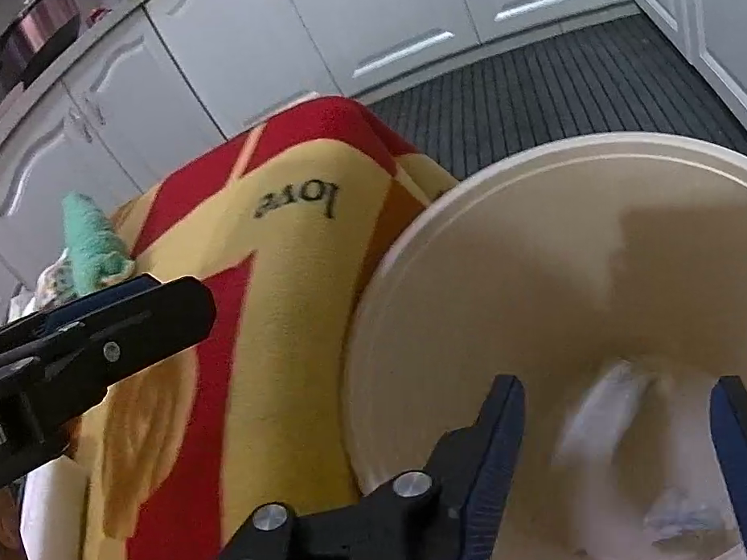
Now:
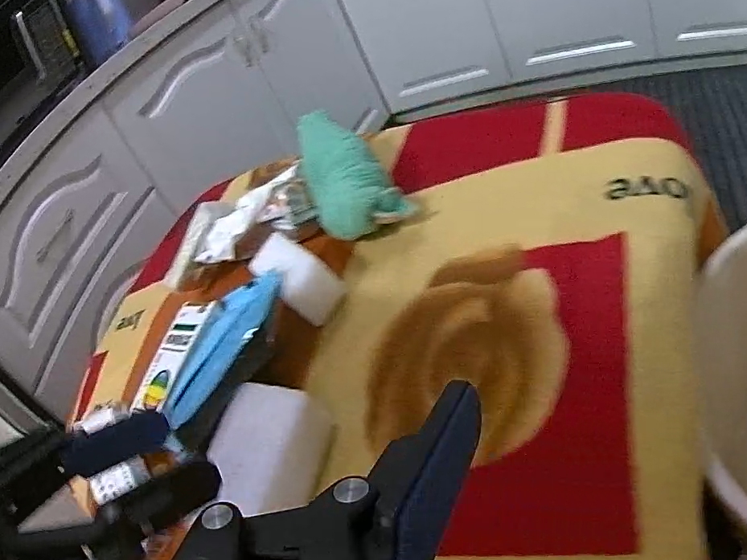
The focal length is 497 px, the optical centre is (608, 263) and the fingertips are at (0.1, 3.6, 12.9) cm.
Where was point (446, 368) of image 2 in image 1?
[137, 413]
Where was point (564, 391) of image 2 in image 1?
[191, 421]
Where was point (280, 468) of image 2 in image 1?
[45, 526]
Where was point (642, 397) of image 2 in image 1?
[235, 420]
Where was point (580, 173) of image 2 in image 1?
[246, 196]
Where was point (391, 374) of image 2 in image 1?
[113, 424]
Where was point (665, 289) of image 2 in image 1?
[273, 304]
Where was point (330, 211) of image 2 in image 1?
[77, 285]
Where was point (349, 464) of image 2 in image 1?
[94, 509]
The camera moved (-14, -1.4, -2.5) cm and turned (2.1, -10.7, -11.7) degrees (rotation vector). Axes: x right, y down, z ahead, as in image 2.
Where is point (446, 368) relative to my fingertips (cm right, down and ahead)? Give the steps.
In image 1: (137, 413)
Lens distortion: too large to triangulate
Estimated depth ≈ 22.0 cm
Right of the camera ≈ -7.5 cm
Down from the camera ≈ 4.9 cm
From the fingertips = (right, down, depth) − fingertips = (-7.5, 4.9, 22.0) − (0.1, 3.6, 12.9) = (-7.6, 1.3, 9.1) cm
If I closed now, would that point be between the fingertips? no
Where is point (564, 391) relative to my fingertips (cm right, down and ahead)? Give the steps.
In image 1: (191, 421)
Lens distortion: too large to triangulate
Estimated depth ≈ 20.1 cm
Right of the camera = (x − centre x) × depth ÷ focal length = (564 − 608) × 20.1 ÷ 497 = -1.8 cm
Down from the camera = (y − centre y) × depth ÷ focal length = (391 − 263) × 20.1 ÷ 497 = 5.2 cm
From the fingertips = (right, down, depth) − fingertips = (-1.8, 5.2, 20.1) − (0.1, 3.6, 12.9) = (-1.9, 1.6, 7.2) cm
If I closed now, would that point be between the fingertips? no
